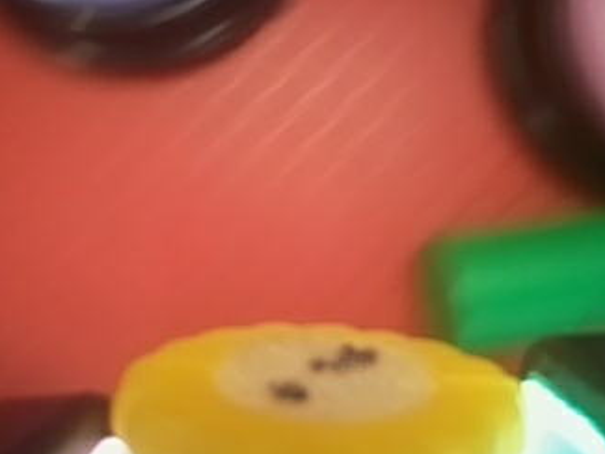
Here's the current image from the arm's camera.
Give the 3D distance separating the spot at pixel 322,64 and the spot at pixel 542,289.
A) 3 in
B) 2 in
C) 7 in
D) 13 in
A
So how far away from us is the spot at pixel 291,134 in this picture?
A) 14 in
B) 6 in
B
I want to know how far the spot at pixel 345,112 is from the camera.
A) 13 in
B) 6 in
B
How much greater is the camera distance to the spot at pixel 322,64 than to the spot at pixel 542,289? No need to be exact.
1 in.
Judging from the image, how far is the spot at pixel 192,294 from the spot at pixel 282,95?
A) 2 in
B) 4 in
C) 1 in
A
